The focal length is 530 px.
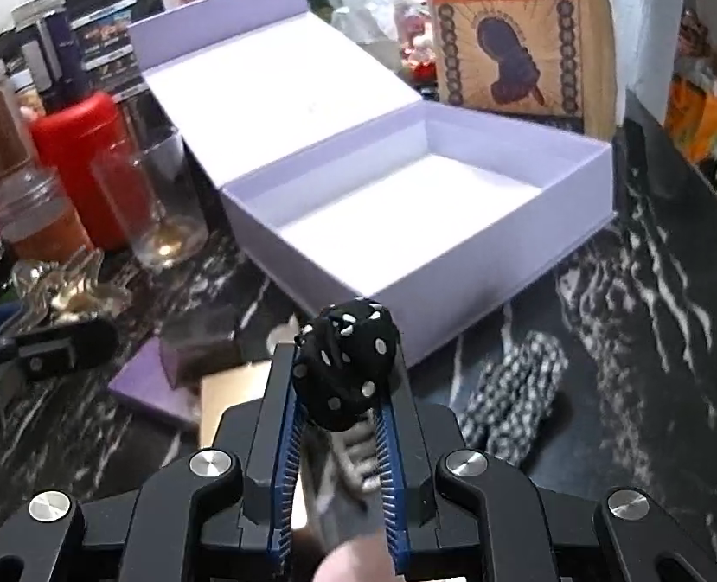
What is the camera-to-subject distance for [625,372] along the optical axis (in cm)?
25.5

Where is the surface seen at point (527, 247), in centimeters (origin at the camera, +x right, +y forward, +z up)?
(10.5, 31.8, 2.5)

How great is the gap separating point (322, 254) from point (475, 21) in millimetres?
244

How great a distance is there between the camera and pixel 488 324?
12.36 inches

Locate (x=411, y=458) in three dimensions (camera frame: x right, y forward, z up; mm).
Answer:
(9, 83, -27)

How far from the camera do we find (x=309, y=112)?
47.9 centimetres

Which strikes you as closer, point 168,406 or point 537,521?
point 537,521

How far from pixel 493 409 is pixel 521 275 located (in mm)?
116

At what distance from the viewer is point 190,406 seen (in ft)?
0.94

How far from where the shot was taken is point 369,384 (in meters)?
0.11

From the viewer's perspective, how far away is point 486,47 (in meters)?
0.42

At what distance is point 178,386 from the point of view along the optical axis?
0.29 metres

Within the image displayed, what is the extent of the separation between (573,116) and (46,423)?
0.47 m

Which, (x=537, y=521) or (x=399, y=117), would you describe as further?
(x=399, y=117)

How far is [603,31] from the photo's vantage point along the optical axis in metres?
0.37

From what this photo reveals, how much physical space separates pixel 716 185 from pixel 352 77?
1.65m

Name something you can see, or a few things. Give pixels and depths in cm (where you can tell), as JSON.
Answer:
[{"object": "purple card", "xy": [155, 380], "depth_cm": 30.9}, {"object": "checked hair band", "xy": [512, 389]}, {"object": "gold clip", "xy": [65, 295], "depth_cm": 18.7}]

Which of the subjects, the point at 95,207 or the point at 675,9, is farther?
the point at 675,9
